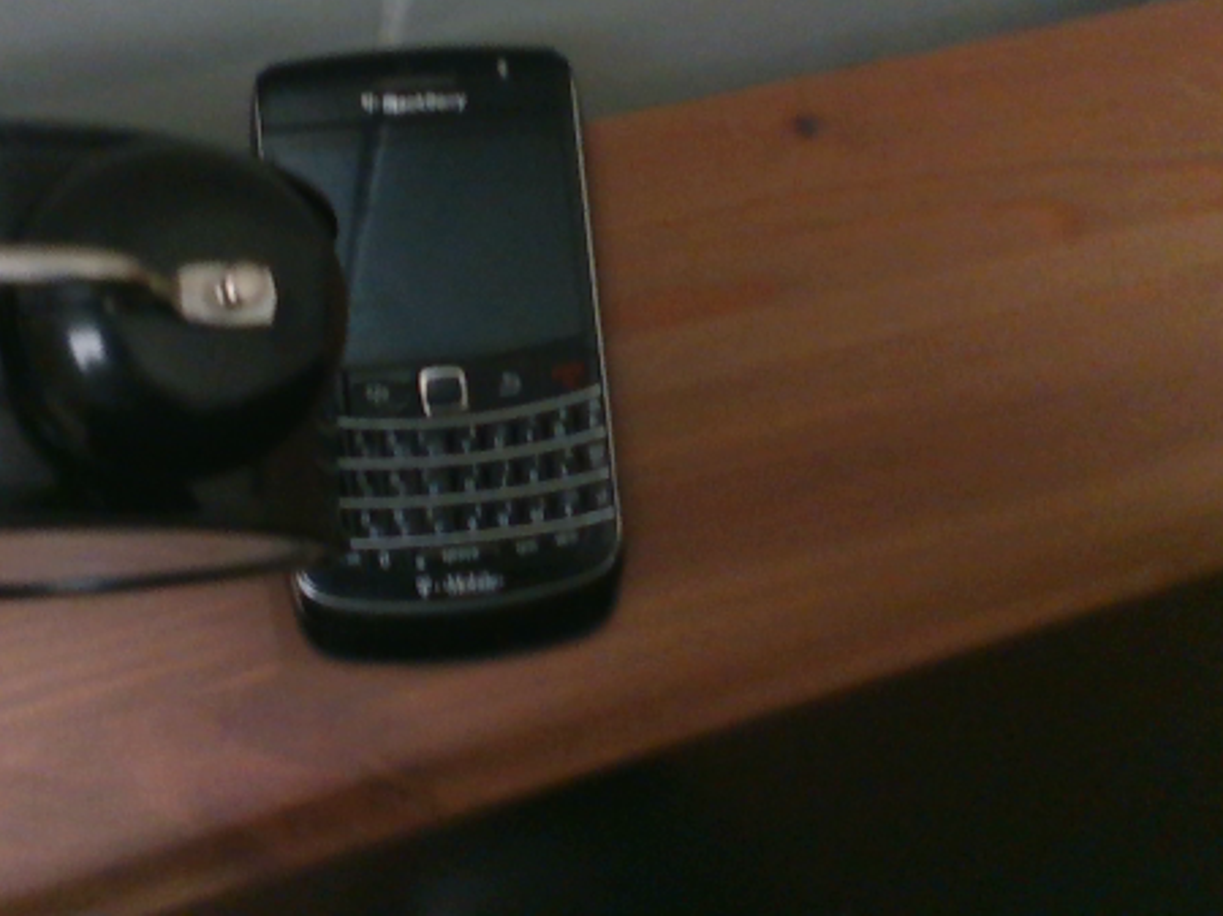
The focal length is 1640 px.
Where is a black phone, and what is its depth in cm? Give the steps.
Pixel: (444, 346)
Edges: (412, 53), (464, 627)
Size in pixels = sqrt((464 - 412)^2 + (627 - 53)^2) = 576 px
Real size ≈ 11.1 cm
Distance from the camera = focal length * real size / size in pixels = 1640 * 11.1 / 576 = 31.6 cm
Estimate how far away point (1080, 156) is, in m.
0.349
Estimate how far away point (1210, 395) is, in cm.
34.2
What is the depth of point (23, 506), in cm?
20.1
